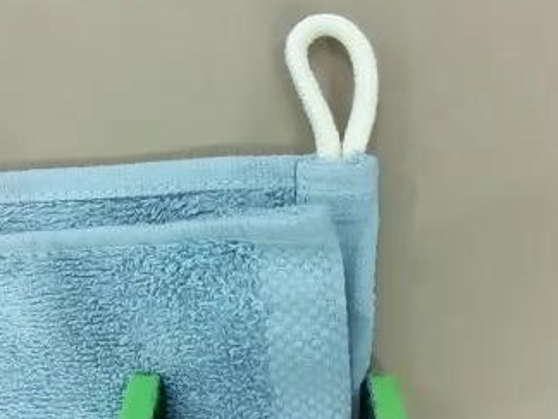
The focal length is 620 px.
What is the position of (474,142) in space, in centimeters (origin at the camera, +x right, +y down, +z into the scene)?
(4.7, -1.6, 14.5)

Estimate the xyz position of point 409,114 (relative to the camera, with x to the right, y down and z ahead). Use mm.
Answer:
(31, -22, 144)

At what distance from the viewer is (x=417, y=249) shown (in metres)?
0.149

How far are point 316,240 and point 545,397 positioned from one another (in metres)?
0.079

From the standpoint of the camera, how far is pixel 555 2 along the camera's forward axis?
0.459ft

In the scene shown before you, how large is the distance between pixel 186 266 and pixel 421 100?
67mm

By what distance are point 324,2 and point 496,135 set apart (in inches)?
2.03

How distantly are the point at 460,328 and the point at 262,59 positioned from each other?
82 mm

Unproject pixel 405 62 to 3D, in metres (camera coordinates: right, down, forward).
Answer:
(0.030, -0.034, 0.143)

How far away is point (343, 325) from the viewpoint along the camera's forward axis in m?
0.144

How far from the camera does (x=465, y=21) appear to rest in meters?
0.141

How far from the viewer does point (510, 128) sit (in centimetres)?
14.5

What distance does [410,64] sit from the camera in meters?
0.143

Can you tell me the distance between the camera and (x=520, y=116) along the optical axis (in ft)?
0.473

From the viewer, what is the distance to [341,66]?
143 mm

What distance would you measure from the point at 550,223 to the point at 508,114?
0.029 metres

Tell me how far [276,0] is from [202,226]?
0.182ft

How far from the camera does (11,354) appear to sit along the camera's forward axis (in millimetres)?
151
